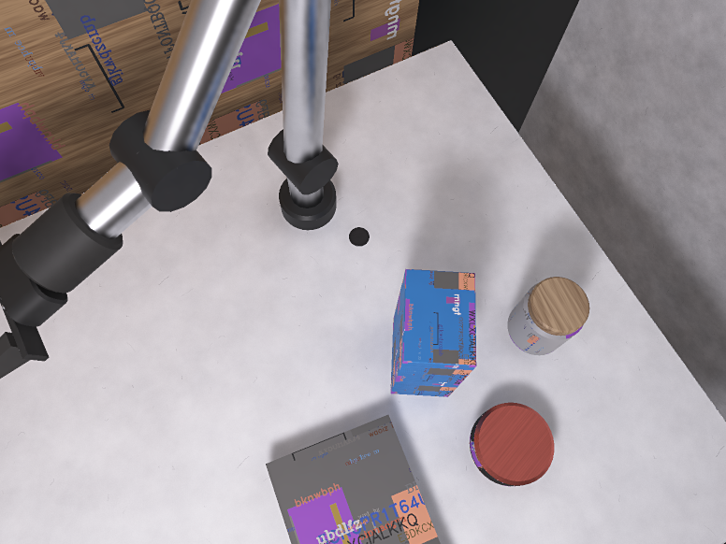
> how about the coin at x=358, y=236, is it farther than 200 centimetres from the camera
No
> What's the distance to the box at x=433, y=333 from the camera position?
I'd estimate 55.2 centimetres.
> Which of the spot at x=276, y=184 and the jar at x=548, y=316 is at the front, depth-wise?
Going with the jar at x=548, y=316.
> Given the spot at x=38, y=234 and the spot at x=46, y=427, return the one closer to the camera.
It's the spot at x=38, y=234.
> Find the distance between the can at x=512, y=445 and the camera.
The depth is 64.3 centimetres.
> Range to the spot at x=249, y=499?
Close to 65.0 centimetres.
